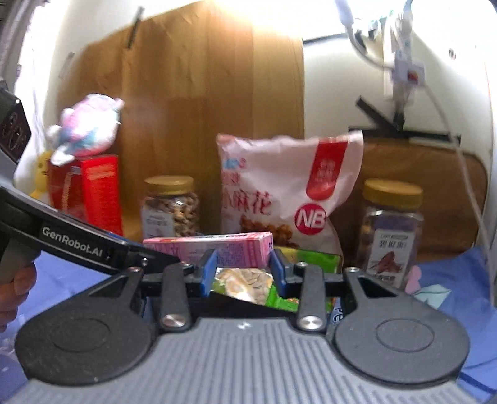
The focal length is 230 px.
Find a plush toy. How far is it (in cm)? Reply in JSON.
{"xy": [87, 131], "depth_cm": 36.9}
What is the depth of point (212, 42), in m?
0.36
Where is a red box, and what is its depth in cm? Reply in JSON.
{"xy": [83, 188], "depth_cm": 37.9}
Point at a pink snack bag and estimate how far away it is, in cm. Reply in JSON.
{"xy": [283, 185], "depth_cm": 32.0}
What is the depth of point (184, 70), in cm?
39.4
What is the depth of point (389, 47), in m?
0.25
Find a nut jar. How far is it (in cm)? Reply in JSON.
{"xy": [170, 206], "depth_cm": 36.8}
